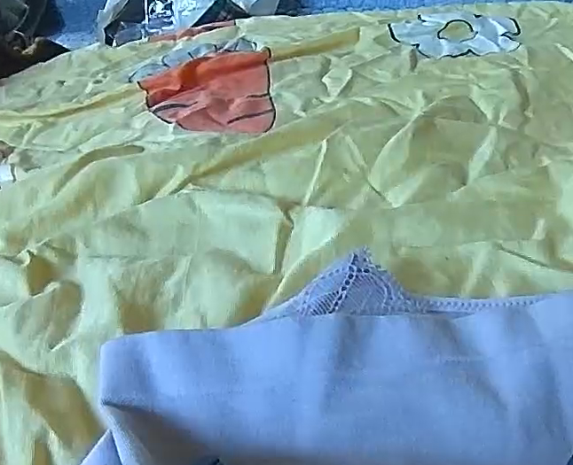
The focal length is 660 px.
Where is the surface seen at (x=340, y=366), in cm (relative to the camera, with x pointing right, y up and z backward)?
(1.4, -3.6, -17.5)

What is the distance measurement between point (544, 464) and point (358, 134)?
7.78 inches

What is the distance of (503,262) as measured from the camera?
0.718 ft

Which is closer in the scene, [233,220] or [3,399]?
[3,399]

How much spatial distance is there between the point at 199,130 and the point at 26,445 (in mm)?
210

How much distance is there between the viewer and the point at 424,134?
1.006 feet

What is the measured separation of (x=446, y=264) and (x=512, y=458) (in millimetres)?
87

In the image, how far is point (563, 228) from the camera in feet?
0.758

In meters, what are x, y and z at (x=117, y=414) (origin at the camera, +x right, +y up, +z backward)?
(-0.044, -0.045, -0.162)

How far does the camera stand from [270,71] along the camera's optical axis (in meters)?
0.423

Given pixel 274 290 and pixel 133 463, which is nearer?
pixel 133 463

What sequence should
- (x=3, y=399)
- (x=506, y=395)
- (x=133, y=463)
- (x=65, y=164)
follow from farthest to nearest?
1. (x=65, y=164)
2. (x=3, y=399)
3. (x=506, y=395)
4. (x=133, y=463)

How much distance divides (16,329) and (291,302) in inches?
3.99

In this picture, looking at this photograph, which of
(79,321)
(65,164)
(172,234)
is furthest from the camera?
(65,164)

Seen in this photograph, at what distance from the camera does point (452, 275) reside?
218mm

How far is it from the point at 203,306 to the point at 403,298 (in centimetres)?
6.9

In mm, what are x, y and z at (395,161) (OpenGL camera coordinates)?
(47, 31, -287)

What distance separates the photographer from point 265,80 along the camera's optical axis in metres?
0.408

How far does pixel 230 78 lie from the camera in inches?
16.64

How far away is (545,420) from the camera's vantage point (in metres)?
0.156

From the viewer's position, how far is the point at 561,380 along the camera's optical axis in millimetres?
167

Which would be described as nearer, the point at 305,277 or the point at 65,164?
the point at 305,277

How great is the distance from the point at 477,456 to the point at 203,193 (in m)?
0.172
